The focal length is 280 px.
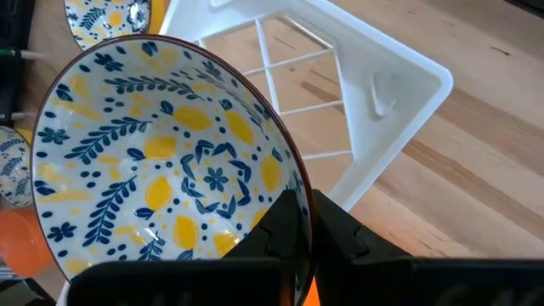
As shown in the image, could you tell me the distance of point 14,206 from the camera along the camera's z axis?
44.9 cm

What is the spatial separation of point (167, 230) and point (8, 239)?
521 mm

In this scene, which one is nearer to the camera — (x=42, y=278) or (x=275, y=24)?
(x=275, y=24)

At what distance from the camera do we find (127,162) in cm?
14.5

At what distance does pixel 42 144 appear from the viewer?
12.3 centimetres

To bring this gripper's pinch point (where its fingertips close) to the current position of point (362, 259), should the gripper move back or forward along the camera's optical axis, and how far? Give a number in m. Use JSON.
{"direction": "back", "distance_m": 0.053}

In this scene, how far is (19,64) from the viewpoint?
0.413m

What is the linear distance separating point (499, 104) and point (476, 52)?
48mm

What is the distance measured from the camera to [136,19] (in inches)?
12.79

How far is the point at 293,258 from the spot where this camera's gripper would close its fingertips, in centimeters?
4.7

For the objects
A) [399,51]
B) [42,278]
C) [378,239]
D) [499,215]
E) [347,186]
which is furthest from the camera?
[42,278]

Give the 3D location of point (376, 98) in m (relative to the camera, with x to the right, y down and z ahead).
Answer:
(0.046, -0.025, 0.125)

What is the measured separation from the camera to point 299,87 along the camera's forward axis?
0.286 m

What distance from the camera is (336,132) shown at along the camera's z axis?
28.2cm

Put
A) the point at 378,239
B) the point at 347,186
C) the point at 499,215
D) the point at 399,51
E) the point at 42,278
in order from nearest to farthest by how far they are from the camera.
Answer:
the point at 378,239
the point at 399,51
the point at 347,186
the point at 499,215
the point at 42,278

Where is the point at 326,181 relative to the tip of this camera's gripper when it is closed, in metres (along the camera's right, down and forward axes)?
(0.046, 0.011, 0.186)

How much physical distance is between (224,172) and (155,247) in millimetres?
54

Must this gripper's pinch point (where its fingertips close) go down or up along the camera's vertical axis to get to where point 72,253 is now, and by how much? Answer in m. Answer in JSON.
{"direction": "down", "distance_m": 0.028}

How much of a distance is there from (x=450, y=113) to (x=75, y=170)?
0.923 feet

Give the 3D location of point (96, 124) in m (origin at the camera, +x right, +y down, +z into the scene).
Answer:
(-0.086, -0.014, 0.132)

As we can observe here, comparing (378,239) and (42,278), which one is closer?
(378,239)

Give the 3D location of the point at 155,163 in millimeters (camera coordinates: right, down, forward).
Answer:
(-65, 5, 148)

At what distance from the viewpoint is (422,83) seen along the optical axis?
113 mm

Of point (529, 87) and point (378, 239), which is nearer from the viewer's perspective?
point (378, 239)

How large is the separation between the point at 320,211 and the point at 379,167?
53 mm

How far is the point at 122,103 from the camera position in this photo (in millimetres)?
130

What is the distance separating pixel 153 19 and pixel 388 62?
261mm
